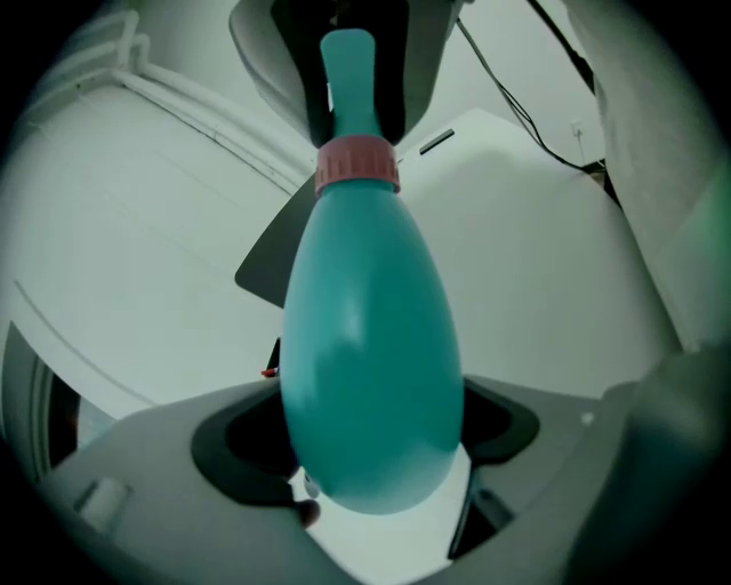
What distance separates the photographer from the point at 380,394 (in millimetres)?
54

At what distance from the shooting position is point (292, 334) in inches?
2.56

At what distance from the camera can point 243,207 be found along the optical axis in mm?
569

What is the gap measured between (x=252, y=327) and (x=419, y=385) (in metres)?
0.602

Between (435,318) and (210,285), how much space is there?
2.120 feet

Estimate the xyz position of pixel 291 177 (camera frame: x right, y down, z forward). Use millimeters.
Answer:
(-347, -516, 658)

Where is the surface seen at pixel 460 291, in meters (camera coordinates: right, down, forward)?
(0.126, 0.000, 0.219)

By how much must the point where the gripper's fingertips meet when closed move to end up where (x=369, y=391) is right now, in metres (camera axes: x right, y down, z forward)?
(-0.008, -0.019, -0.056)

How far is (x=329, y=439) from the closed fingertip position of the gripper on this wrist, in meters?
0.061

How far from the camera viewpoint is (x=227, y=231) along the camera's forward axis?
20.03 inches

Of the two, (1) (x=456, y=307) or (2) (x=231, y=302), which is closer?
(1) (x=456, y=307)

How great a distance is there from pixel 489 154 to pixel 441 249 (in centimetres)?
29.3

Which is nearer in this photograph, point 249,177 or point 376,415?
point 376,415

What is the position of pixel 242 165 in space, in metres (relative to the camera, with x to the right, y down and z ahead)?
(-0.586, -0.590, 0.587)

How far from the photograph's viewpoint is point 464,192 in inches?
11.83

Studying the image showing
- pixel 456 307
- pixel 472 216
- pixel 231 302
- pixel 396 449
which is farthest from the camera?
pixel 231 302

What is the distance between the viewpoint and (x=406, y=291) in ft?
0.209

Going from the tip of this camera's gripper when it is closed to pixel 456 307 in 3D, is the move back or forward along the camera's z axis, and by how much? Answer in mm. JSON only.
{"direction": "forward", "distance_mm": 104}

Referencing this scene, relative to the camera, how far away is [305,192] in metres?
0.453

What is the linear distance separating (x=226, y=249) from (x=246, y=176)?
389 mm

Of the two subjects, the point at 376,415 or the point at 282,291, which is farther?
the point at 282,291

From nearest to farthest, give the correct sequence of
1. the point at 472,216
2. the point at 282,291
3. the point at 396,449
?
the point at 396,449, the point at 472,216, the point at 282,291

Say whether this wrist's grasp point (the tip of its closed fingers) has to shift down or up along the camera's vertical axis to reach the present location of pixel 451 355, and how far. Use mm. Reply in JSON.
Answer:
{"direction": "up", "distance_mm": 26}

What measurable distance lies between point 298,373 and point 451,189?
0.438m

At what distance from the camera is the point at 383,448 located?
0.168 ft

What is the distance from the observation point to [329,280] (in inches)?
2.51

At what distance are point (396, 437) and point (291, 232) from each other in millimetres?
456
